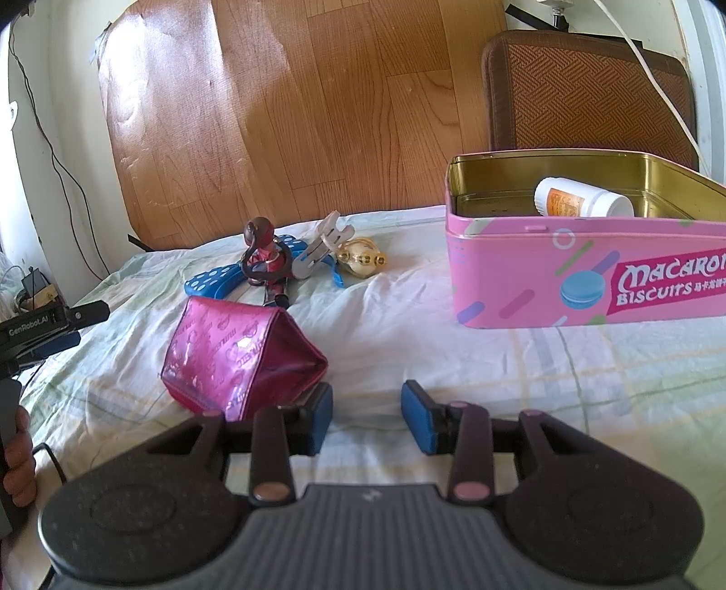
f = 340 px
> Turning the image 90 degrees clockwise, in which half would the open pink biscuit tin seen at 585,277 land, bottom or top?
bottom
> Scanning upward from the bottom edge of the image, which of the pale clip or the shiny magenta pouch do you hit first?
the shiny magenta pouch
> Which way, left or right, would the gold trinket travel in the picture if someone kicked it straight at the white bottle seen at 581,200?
right
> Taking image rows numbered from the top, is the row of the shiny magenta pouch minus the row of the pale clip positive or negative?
positive
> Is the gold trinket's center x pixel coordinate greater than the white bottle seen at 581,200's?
no
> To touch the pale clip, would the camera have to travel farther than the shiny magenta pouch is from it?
yes
